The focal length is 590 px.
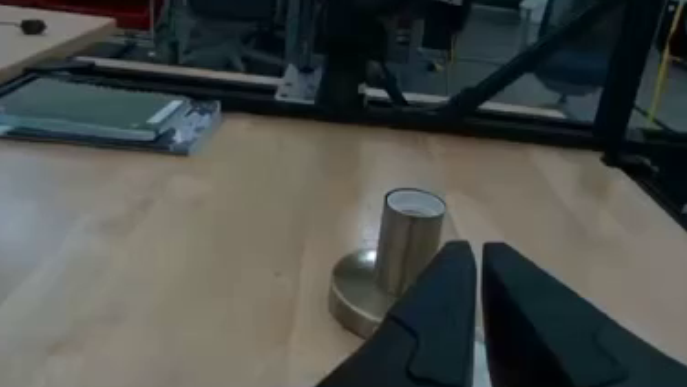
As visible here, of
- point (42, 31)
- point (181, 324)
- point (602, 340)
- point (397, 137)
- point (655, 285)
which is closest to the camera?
point (602, 340)

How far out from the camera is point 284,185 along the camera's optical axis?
1.842 feet

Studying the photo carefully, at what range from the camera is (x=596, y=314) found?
7.2 centimetres

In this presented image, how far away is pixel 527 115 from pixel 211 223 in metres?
0.477

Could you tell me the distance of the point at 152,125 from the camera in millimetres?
617

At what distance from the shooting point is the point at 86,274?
1.352 feet

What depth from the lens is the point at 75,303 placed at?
385mm

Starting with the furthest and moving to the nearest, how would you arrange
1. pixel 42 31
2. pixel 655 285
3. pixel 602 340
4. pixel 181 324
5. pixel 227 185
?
pixel 42 31
pixel 227 185
pixel 655 285
pixel 181 324
pixel 602 340

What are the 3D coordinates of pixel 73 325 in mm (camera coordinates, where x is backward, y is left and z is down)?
(-367, 154, 76)

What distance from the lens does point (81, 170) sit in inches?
21.63

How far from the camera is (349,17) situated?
0.688m

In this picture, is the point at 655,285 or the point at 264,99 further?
the point at 264,99

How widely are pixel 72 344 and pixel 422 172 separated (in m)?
0.374

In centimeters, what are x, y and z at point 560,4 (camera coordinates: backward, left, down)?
(-270.0, -104.2, -91.2)

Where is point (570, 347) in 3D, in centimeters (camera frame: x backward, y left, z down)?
(-6.4, -2.6, 1.7)

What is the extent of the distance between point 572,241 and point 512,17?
418.7cm

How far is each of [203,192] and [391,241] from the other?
0.721 ft

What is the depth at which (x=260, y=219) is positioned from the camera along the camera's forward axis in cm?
49.5

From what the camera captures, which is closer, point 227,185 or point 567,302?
point 567,302

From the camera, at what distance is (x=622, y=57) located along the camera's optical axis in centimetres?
68.8

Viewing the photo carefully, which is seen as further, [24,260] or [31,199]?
[31,199]

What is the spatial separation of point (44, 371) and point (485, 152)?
1.673ft

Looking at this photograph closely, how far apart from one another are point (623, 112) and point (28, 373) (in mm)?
675
